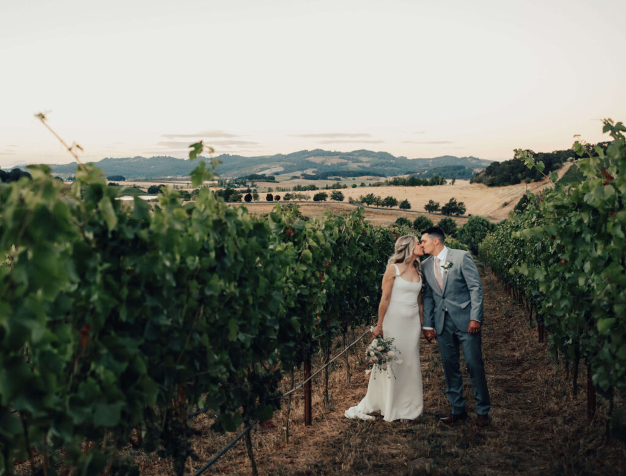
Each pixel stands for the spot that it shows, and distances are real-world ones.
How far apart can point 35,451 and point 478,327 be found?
474 cm

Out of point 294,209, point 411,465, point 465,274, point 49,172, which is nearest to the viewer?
point 49,172

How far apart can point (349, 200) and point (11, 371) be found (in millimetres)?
76296

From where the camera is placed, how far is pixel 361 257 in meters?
7.87

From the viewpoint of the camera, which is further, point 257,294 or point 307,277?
point 307,277

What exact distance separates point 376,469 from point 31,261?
3.69 meters

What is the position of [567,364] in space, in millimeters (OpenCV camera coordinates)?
(3405, 1701, 6613)

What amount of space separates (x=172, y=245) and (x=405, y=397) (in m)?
3.83

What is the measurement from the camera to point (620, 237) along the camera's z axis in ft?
11.5

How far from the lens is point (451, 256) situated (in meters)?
5.41

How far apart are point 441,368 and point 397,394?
268cm

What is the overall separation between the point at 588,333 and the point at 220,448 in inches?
156

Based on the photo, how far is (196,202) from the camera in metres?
3.30

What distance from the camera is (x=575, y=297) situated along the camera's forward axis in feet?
16.7

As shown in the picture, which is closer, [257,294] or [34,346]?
[34,346]

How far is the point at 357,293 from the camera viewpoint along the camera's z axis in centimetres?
800

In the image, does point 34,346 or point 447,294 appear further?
point 447,294

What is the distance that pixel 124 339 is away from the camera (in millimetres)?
2473

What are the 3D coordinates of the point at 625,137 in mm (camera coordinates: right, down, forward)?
(2454, -784, 3871)

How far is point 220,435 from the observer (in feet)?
18.6

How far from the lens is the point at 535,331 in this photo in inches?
443

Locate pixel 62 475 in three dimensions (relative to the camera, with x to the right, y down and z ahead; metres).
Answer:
(-1.57, 1.48, 3.08)

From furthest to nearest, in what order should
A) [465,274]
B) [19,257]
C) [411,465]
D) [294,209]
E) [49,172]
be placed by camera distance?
[294,209]
[465,274]
[411,465]
[49,172]
[19,257]
